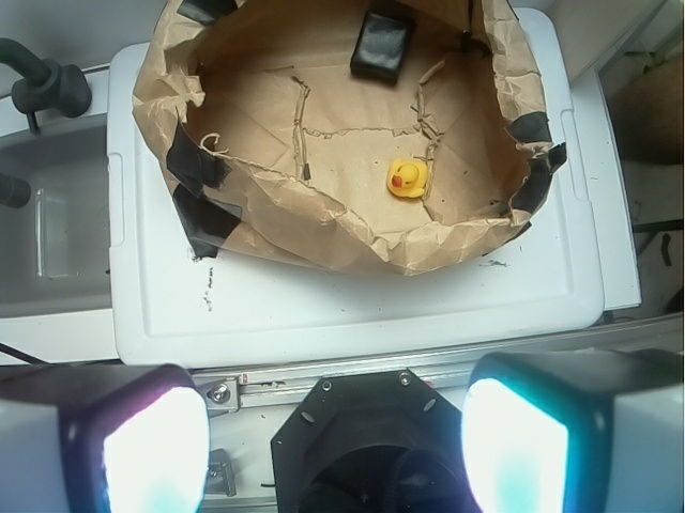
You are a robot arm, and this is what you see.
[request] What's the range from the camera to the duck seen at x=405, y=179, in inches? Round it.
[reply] approx. 11 in
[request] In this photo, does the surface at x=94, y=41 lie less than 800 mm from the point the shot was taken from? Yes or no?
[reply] yes
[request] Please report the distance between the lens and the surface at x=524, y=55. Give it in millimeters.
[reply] approx. 198 mm
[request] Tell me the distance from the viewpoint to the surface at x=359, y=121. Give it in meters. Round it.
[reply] approx. 0.31 m
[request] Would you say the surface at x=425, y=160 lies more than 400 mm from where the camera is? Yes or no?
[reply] no
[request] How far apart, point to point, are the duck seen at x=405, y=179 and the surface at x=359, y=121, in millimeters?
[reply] approx. 73 mm
